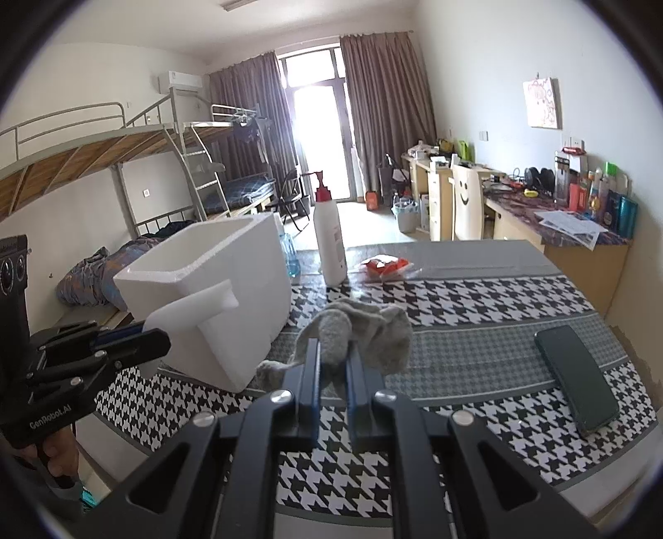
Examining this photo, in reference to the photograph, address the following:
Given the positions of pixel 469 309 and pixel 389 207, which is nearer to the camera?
pixel 469 309

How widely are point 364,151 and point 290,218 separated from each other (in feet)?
4.800

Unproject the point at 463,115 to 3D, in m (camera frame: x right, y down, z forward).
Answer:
(1.344, -1.711, 1.927)

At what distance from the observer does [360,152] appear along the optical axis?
334.3 centimetres

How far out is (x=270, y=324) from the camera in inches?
13.04

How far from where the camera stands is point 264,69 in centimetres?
275.1

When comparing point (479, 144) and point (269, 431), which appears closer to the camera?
point (269, 431)

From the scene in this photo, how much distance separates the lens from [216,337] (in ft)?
0.760

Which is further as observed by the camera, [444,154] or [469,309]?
[444,154]

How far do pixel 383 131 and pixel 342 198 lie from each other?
4.172 ft

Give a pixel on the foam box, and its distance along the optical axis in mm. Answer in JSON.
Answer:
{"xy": [259, 283], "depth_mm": 300}

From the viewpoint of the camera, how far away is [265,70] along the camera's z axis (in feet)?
9.046

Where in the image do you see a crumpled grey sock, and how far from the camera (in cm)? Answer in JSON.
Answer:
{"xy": [365, 332], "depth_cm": 12.1}

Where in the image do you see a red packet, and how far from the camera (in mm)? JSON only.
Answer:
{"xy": [388, 265], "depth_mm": 434}

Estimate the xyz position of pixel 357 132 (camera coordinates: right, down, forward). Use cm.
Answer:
(37.1, -217.4, 320.1)

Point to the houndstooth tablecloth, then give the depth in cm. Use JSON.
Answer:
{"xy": [477, 290], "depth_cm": 37.1}

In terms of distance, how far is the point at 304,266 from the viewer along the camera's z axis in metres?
0.537

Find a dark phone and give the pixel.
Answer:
(578,375)

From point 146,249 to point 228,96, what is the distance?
331.0 centimetres

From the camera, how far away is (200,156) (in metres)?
1.799

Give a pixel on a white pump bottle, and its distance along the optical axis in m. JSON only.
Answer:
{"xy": [330, 236], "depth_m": 0.407}

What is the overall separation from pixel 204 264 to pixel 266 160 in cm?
356.5

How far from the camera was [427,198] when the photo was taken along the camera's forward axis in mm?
2360
